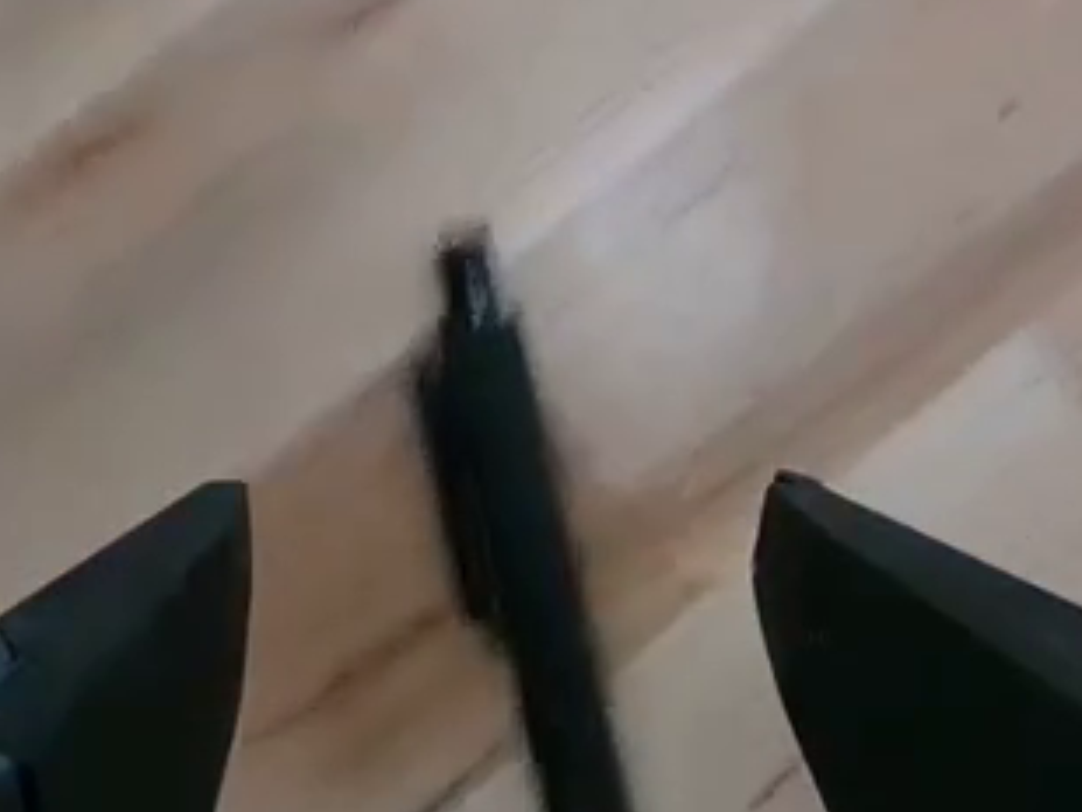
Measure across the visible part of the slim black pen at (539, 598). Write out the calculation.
Actual span ≈ 1.3 cm
Endpoints: (468, 614), (584, 588)
Span in the image = √((584 - 468)² + (614 - 588)²) = 119 px
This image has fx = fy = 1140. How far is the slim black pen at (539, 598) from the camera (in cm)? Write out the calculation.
Depth = focal length × actual span / span in the image = 1140 × 1.3 / 119 = 12.5 cm
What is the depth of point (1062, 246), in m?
0.131
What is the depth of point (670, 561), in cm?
12.7
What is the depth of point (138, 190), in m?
0.124
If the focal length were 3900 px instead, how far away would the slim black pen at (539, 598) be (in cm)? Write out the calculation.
Depth = focal length × actual span / span in the image = 3900 × 1.3 / 119 = 42.6 cm
